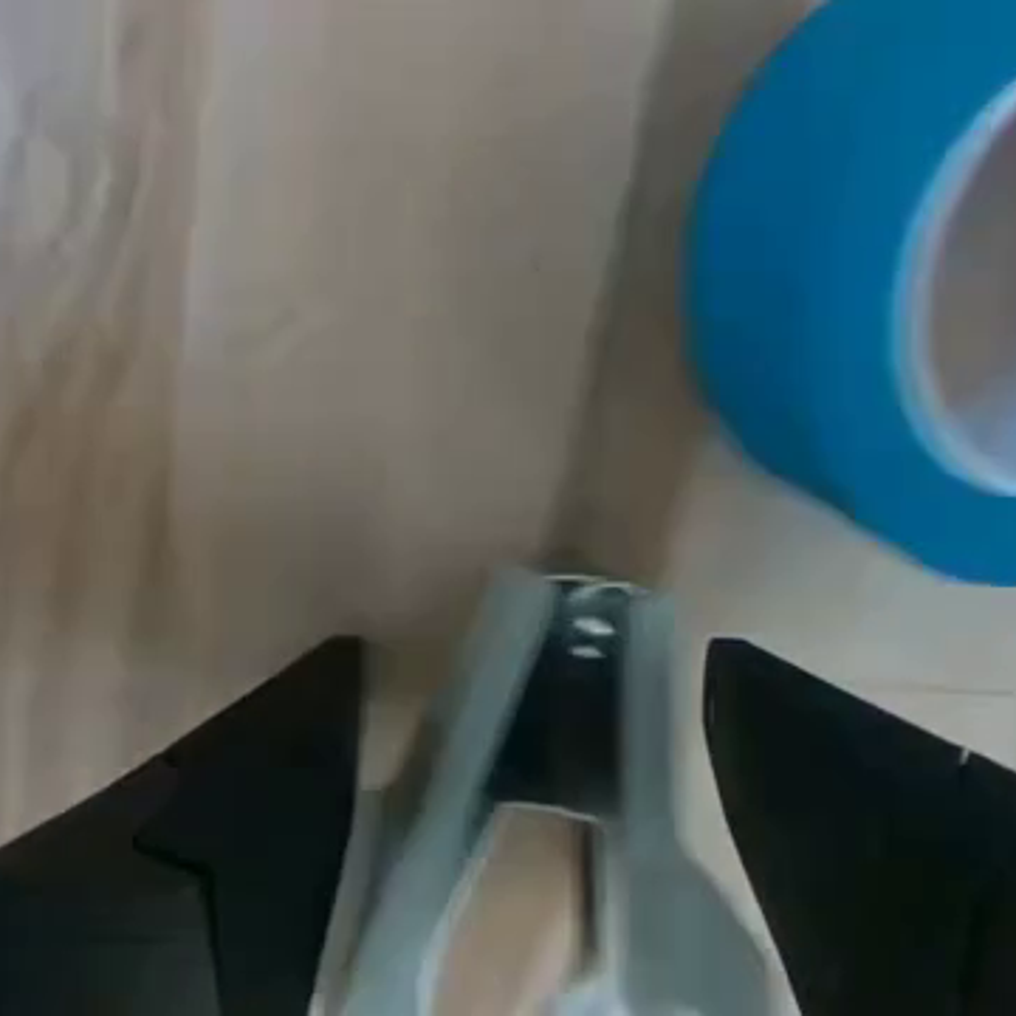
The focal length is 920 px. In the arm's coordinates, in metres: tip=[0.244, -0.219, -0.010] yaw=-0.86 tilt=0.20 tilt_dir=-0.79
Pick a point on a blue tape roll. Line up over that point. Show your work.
Blue tape roll: at (865, 100)
Spot straight below the gripper: (539, 676)
Gap right in the image ≈ 0.023 m
Gap up in the image ≈ 0.062 m
Image right, in the arm's axes = (cos(yaw), sin(yaw)) = (cos(-0.86), sin(-0.86)) = (0.652, -0.758)
Image up, in the arm's axes = (-sin(yaw), cos(yaw)) = (0.758, 0.652)
Move = gap right × image right + gap up × image up = 0.023 × (0.652, -0.758) + 0.062 × (0.758, 0.652) = (0.062, 0.023) m
Target = tip + move = (0.244, -0.219) + (0.062, 0.023) = (0.306, -0.196) m
Length of the move = √(0.062² + 0.023²) = 0.066 m
Lined up to begin with (within 0.02 m)? 0.066 ≥ 0.02, so no
